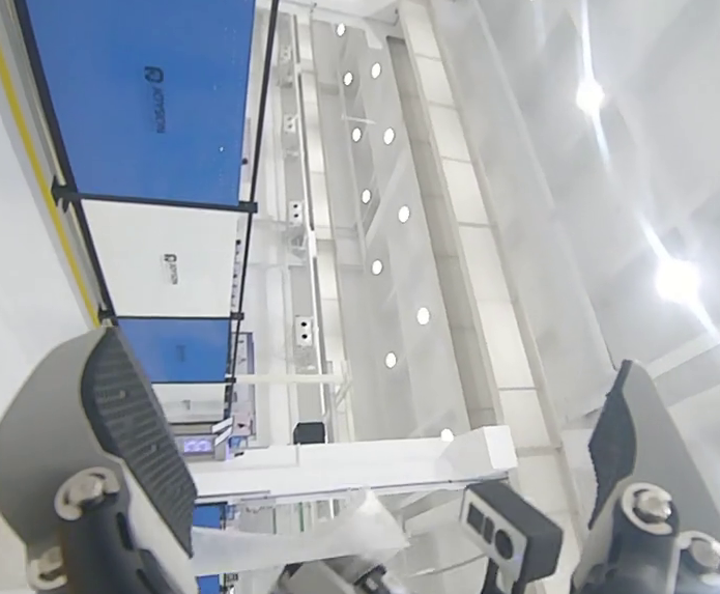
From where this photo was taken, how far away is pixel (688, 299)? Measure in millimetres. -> 4648 mm.
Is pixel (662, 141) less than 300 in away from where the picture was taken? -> Yes.
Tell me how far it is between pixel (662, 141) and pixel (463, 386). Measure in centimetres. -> 357.5 cm.
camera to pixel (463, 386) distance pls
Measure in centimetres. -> 647.6 cm.
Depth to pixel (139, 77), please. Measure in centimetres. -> 239.0 cm.
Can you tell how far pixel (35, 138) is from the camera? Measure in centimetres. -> 251.7 cm.
